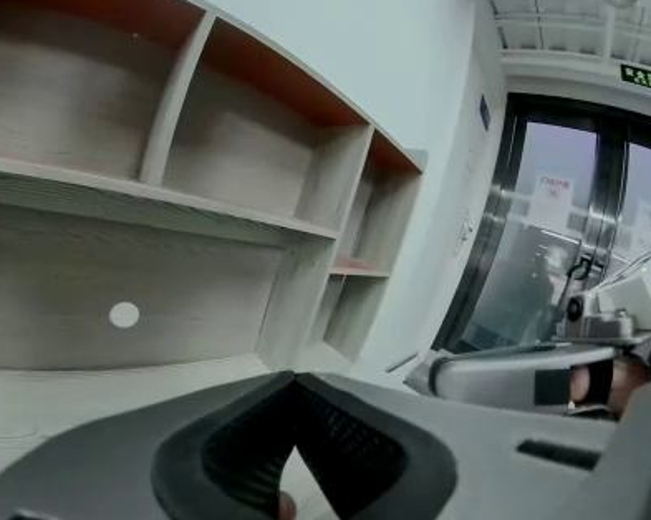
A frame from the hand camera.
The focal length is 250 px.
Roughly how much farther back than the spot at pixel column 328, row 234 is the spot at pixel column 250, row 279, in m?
0.078 m.
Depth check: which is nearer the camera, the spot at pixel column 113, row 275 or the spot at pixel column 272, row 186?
The spot at pixel column 113, row 275.
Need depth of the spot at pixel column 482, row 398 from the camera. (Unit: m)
0.119 m.
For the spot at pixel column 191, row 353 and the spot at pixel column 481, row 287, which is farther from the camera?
The spot at pixel column 481, row 287.
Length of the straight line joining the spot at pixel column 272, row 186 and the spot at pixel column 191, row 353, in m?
0.383 m.
